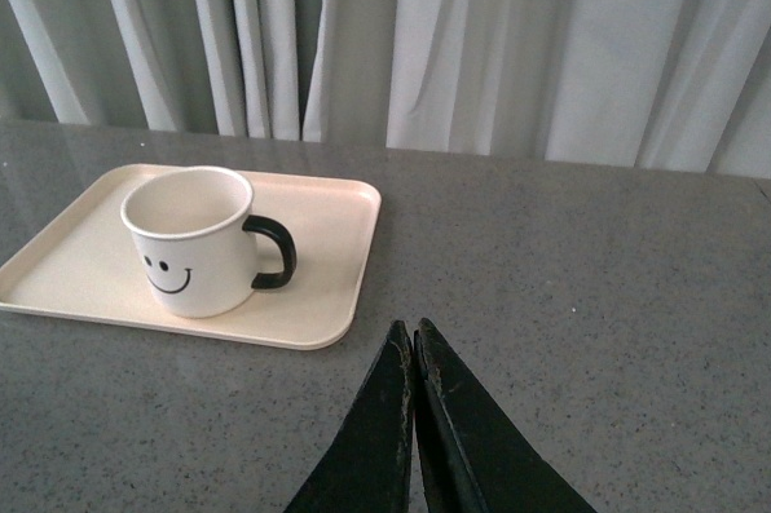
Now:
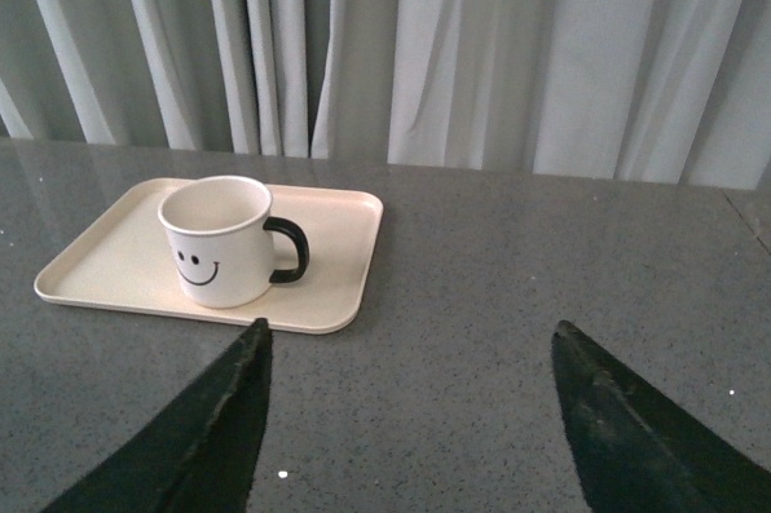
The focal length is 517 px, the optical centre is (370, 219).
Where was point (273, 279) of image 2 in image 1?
[256, 284]
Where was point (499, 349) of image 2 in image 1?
[513, 369]
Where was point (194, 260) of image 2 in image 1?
[163, 266]
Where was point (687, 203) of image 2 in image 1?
[716, 195]
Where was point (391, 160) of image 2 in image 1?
[390, 144]
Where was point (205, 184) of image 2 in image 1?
[178, 176]
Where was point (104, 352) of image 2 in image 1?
[61, 370]
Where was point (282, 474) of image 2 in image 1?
out of view
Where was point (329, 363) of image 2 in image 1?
[318, 385]
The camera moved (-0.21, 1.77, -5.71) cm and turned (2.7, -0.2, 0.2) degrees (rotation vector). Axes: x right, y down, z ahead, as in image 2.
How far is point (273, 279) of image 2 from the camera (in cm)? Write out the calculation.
In image 1: (256, 284)
Lens distortion: small
With the camera's turn undone = (256, 284) rotated by (-2.7, 0.2, -0.2) degrees = (257, 309)
Shift in y = 309 - 279 = 30 px
Pixels from centre = 309 - 219 = 90 px
Depth = (focal length × move down - pixels from centre × move ahead) / shift = (517 × 1.77 - 90 × (-5.71)) / 30 = (915.09 - (-513.9)) / 30 = 1428.99 / 30 = 47.6 cm
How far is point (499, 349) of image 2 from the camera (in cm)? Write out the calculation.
In image 1: (513, 369)
Lens distortion: small
With the camera's turn undone = (513, 369) rotated by (-2.7, 0.2, -0.2) degrees = (518, 395)
Shift in y = 395 - 349 = 46 px
Pixels from centre = 395 - 219 = 176 px
Depth = (focal length × move down - pixels from centre × move ahead) / shift = (517 × 1.77 - 176 × (-5.71)) / 46 = (915.09 - (-1004.96)) / 46 = 1920.05 / 46 = 41.7 cm
